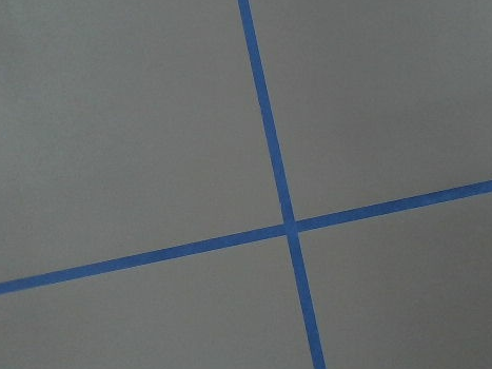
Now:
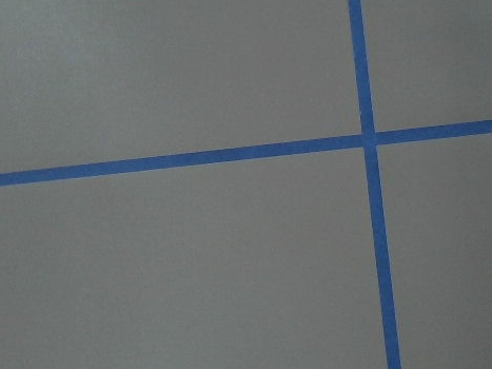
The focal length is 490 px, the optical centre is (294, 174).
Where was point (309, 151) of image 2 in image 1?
[238, 243]
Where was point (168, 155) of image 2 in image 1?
[114, 259]
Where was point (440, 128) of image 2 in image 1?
[351, 211]
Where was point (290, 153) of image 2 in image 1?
[222, 247]
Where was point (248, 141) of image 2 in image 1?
[184, 240]
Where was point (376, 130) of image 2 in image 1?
[296, 219]
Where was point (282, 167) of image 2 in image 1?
[216, 260]
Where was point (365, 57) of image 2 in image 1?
[280, 155]
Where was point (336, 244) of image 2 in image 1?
[269, 325]
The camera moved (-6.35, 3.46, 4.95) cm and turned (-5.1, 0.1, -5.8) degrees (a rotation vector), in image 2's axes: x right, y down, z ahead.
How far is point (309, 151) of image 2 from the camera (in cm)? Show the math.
Match in image 1: (238, 243)
Lens distortion: small
Corrected for the turn = (238, 243) rotated by (5.1, -0.1, 5.8) degrees = (233, 193)
Shift in x = 233 − 309 = -76 px
Pixels from centre = 233 − 294 = -61 px
Depth = (focal length × move right − pixels from centre × move ahead) / shift = (490 × (-6.35) − (-61) × 4.95) / (-76) = (-3111.5 − (-301.95)) / (-76) = -2809.55 / (-76) = 37.0 cm
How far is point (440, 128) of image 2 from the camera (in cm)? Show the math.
Match in image 1: (351, 211)
Lens distortion: small
Corrected for the turn = (351, 211) rotated by (5.1, -0.1, 5.8) degrees = (348, 173)
Shift in x = 348 − 440 = -92 px
Pixels from centre = 348 − 294 = 54 px
Depth = (focal length × move right − pixels from centre × move ahead) / shift = (490 × (-6.35) − 54 × 4.95) / (-92) = (-3111.5 − 267.3) / (-92) = -3378.8 / (-92) = 36.7 cm
